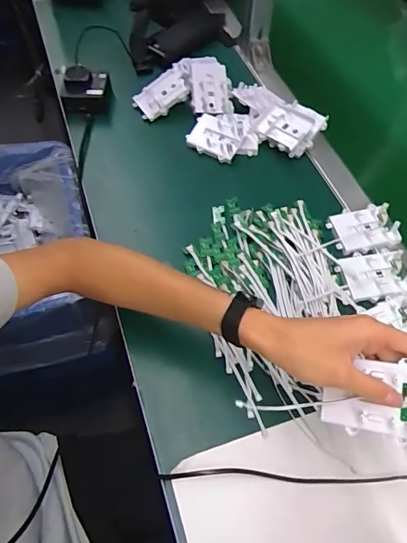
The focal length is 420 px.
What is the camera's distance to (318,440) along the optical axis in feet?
1.447

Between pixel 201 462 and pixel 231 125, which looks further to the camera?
pixel 231 125

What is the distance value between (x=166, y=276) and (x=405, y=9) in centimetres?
93.1

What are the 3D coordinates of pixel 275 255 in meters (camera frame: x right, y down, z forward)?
(0.094, -0.020, 0.550)

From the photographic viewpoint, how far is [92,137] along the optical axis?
0.674 m

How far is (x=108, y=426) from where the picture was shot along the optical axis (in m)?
0.694

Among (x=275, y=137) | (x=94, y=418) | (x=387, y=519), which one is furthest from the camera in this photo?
(x=94, y=418)

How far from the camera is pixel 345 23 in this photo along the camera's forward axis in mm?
1012

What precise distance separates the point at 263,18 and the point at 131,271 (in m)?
0.588

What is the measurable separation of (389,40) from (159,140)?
687 millimetres

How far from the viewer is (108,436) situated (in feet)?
2.202

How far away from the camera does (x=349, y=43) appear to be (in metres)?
1.024

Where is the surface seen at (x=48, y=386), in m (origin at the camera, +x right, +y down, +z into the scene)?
(-0.307, 0.228, 0.842)

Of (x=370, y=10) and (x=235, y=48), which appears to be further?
(x=370, y=10)

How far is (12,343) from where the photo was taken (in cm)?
72.5

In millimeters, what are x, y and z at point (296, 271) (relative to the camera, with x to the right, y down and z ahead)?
(118, 0, 536)

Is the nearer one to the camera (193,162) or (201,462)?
(201,462)

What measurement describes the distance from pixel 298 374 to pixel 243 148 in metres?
0.401

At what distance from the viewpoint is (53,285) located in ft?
1.420

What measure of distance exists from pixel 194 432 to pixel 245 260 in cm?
21.8

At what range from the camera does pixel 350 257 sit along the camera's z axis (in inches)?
21.78

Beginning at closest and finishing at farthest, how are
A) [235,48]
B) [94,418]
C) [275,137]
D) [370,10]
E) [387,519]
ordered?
[387,519]
[275,137]
[94,418]
[235,48]
[370,10]

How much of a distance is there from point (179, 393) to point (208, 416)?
1.59 inches
